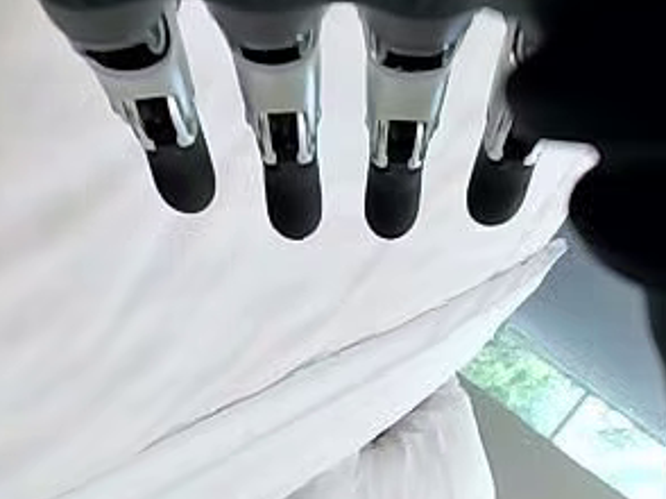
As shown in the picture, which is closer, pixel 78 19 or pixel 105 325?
pixel 78 19

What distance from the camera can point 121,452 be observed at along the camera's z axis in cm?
40.4

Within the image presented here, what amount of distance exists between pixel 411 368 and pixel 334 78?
17.70 inches

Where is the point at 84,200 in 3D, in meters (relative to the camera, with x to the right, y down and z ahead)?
(-0.091, -0.017, 0.279)

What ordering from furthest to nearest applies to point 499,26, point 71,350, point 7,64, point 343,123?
point 499,26, point 343,123, point 71,350, point 7,64

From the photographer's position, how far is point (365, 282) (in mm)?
574

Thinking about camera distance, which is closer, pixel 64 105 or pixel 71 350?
pixel 64 105

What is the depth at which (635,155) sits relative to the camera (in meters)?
0.066

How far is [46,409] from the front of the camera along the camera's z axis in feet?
1.069

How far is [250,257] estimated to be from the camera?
0.397 m

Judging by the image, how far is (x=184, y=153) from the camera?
0.149 m

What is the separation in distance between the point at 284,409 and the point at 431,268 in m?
0.231

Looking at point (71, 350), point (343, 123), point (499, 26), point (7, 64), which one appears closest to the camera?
point (7, 64)

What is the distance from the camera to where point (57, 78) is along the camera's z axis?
0.254 metres

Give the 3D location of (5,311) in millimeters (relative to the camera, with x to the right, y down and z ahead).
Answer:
(-126, 25, 285)

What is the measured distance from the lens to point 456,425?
128.0 centimetres

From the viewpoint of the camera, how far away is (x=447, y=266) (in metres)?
0.745

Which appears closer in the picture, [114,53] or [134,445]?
[114,53]

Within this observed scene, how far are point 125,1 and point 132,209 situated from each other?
21.3 cm

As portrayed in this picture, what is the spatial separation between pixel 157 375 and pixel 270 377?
0.152 metres

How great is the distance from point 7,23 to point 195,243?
12.8 cm

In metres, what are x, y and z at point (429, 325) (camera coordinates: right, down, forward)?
(0.111, 0.087, 0.812)

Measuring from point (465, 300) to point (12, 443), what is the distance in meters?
0.670
